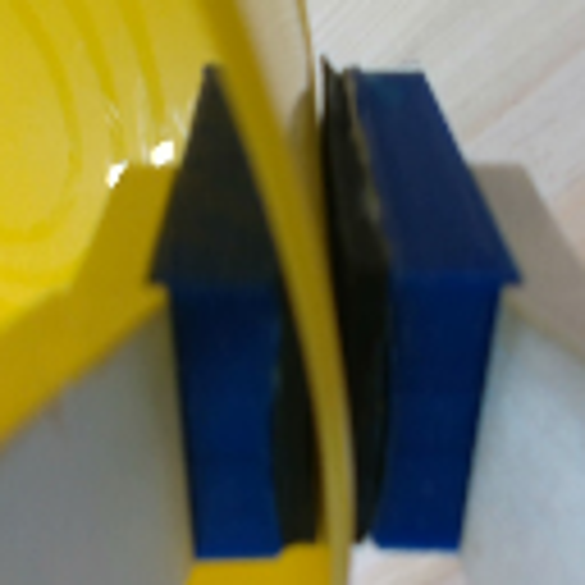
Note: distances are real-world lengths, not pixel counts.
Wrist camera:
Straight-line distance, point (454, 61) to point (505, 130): 1.1 in.
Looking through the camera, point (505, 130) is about 8.0 in away.
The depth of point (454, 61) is 7.6 in.
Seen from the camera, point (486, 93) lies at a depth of 7.8 in.
